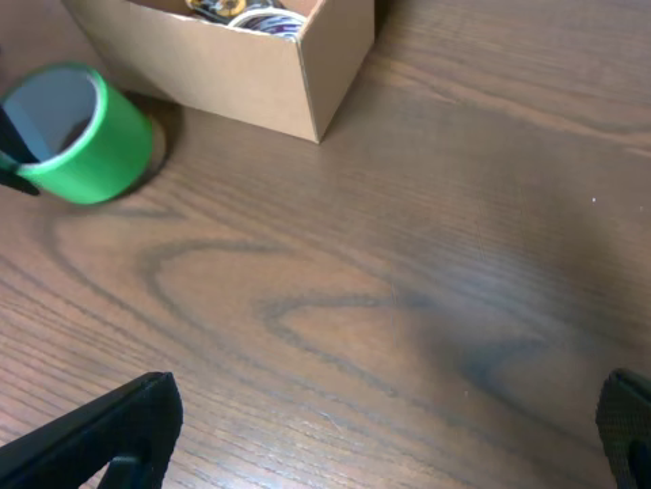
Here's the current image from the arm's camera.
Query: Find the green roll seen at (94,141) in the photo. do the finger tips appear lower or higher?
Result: lower
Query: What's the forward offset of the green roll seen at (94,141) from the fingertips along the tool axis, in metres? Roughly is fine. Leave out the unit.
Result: 0.21
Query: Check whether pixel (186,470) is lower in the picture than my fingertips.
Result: yes
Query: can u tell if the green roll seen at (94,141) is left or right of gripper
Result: left
